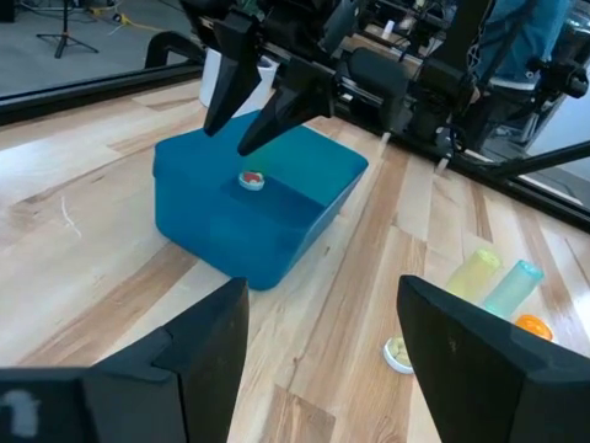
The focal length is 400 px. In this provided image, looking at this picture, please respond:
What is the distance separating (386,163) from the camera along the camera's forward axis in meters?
0.613

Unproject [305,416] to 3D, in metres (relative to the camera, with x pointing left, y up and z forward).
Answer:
(-0.006, -0.111, 0.225)

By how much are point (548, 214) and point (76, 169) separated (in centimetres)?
71.2

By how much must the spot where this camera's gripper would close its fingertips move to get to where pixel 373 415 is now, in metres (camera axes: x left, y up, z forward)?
(-0.038, -0.098, 0.131)

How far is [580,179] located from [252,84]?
4385 millimetres

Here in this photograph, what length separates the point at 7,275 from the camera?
0.233 meters

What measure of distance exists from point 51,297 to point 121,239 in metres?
0.068

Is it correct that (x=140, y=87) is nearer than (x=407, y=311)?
No

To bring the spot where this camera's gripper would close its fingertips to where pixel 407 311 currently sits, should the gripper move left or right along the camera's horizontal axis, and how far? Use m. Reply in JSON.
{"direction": "right", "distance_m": 0.018}

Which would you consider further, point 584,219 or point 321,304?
point 584,219

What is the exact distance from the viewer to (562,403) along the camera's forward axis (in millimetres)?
49

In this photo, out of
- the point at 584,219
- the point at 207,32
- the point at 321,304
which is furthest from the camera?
the point at 584,219

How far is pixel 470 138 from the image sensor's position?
0.719 m

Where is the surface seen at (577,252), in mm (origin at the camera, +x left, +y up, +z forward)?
(-414, -46, 581)

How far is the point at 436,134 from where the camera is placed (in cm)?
70.5

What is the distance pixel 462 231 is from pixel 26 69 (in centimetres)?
287.5

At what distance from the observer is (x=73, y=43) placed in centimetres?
306.7

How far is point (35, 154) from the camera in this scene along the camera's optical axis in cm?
33.5

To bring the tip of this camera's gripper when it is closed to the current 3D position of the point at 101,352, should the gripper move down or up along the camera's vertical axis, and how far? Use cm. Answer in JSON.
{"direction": "down", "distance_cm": 5.1}

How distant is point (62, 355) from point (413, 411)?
0.692 ft

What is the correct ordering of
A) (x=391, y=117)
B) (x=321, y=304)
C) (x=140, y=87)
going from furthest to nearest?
(x=140, y=87) > (x=321, y=304) > (x=391, y=117)

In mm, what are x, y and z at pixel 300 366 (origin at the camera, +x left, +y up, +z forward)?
(-3, -92, 252)

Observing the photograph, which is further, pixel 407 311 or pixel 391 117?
pixel 391 117

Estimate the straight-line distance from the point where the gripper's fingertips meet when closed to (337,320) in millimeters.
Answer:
197

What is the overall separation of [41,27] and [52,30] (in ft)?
0.259

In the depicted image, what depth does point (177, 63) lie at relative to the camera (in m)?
0.614

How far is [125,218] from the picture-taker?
0.308 m
